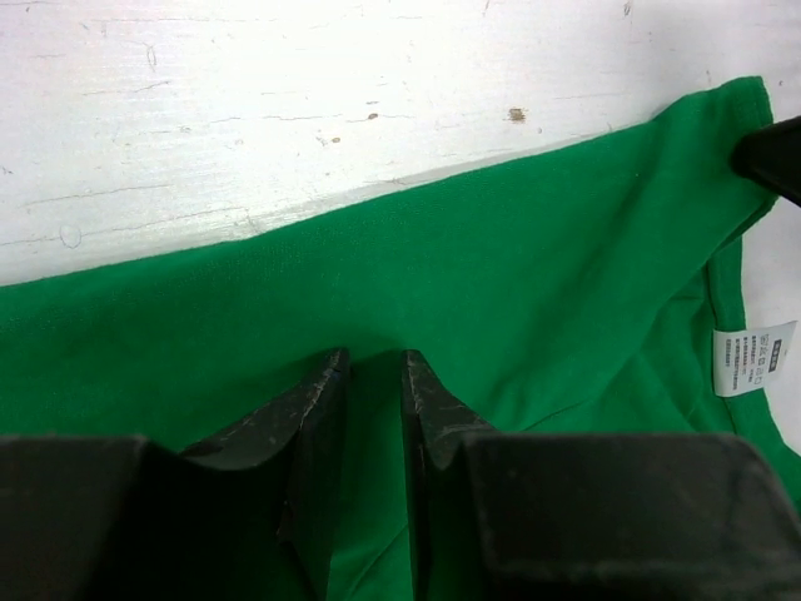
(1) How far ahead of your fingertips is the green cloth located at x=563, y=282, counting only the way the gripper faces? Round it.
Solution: ~4 cm
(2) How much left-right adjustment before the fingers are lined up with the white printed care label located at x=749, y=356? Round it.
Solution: 16 cm right
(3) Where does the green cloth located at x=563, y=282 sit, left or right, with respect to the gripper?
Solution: right
